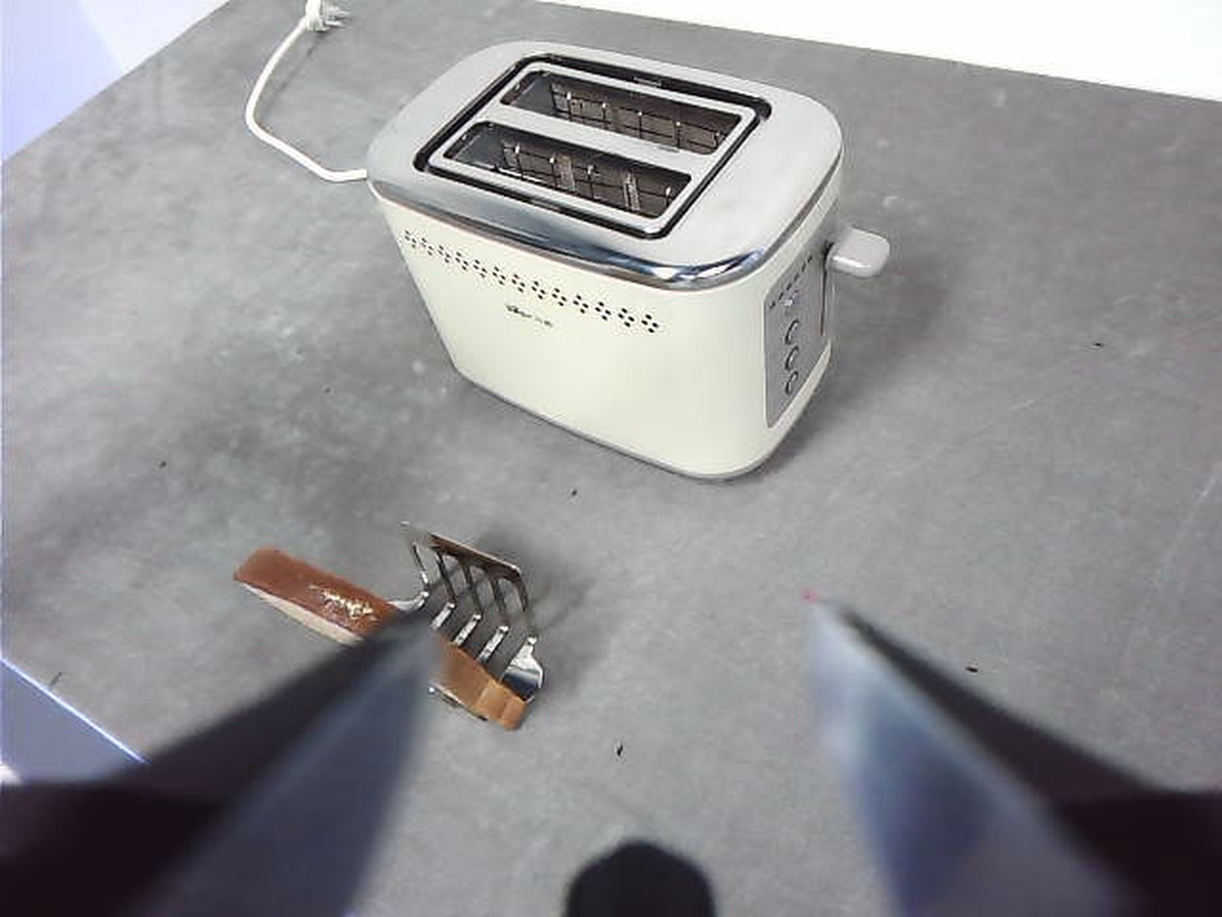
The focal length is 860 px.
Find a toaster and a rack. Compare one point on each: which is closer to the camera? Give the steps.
Toaster: pixel (611, 344), depth ≈ 44.0 cm
Rack: pixel (480, 602), depth ≈ 48.6 cm
Compare the depths: 44.0 < 48.6
Closer: toaster
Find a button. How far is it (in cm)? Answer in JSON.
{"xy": [860, 251], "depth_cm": 43.6}
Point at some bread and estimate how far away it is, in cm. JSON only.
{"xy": [316, 595], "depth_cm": 36.2}
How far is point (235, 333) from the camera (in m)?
0.670
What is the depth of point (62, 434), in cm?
63.3
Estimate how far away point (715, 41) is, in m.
0.814
